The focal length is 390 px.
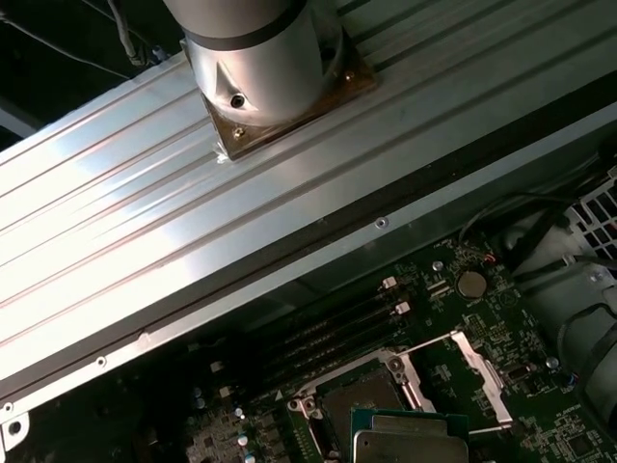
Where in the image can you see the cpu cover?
[489,385]

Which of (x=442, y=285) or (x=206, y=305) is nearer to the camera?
(x=206, y=305)

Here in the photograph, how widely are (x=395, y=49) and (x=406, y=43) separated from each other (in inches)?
0.40

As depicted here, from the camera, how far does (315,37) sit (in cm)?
29.7

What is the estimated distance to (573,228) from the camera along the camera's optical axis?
10.20 inches

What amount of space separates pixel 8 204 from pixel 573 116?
0.468m

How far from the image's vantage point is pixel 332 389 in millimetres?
271

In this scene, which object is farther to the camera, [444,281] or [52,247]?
[52,247]

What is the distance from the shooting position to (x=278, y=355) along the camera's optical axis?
0.283m

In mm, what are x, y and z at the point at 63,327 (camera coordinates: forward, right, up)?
(344, -223, -83)

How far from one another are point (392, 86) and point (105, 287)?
0.308 meters

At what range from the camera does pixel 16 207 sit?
37.7cm

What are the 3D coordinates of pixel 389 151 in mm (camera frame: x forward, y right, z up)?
(317, 67, 69)

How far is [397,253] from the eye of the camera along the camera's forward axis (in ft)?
0.845

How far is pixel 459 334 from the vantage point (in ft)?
0.743

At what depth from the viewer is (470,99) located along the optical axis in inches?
12.26

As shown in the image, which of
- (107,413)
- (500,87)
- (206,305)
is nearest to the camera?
(206,305)

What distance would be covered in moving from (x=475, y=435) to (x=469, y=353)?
0.207 ft
